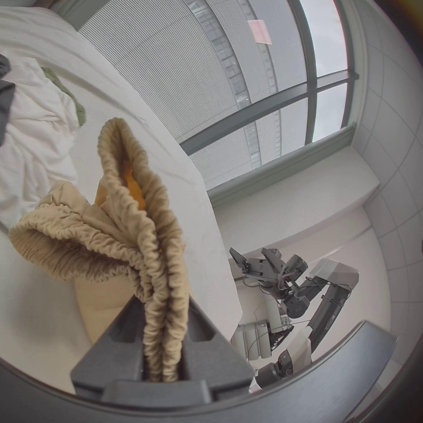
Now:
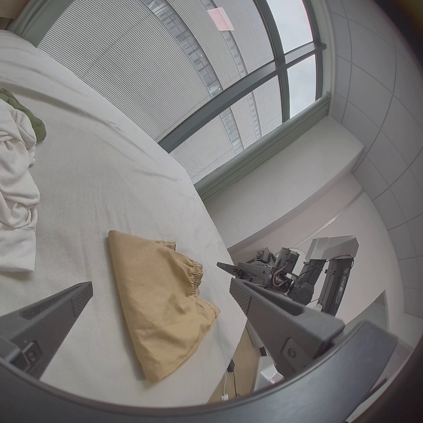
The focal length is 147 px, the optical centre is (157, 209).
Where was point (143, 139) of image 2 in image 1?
[166, 138]
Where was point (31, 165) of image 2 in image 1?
[72, 149]
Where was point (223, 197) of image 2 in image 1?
[233, 208]
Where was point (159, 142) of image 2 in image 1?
[181, 144]
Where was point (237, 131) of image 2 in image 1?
[258, 145]
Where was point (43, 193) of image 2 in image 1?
[79, 177]
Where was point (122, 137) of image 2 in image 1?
[149, 134]
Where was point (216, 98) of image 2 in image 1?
[243, 110]
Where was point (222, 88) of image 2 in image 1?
[250, 100]
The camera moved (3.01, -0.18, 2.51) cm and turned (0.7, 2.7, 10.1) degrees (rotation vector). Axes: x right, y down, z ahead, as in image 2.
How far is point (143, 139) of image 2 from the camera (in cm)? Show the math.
Same point in image 1: (166, 138)
Lens distortion: too large to triangulate
Depth by eye: about 88.0 cm
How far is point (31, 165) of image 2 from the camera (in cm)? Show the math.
Same point in image 1: (72, 149)
Lens distortion: too large to triangulate
Depth by eye: about 19.6 cm
